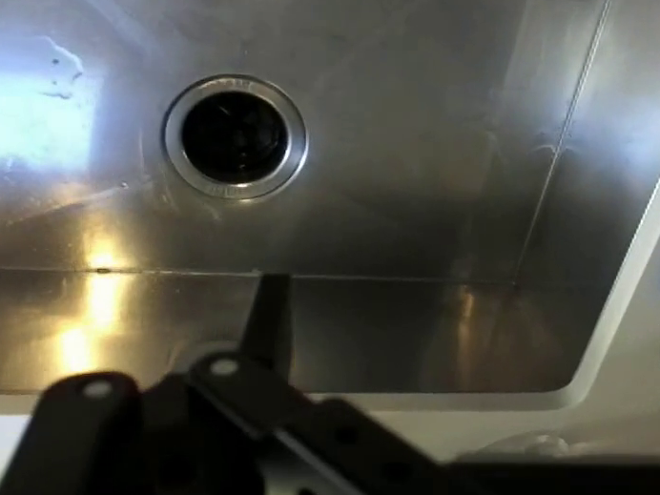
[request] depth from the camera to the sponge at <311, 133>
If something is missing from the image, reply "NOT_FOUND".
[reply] NOT_FOUND
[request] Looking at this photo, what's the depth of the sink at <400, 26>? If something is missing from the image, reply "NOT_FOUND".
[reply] 53.7 cm.
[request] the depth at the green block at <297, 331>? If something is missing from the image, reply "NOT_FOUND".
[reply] NOT_FOUND
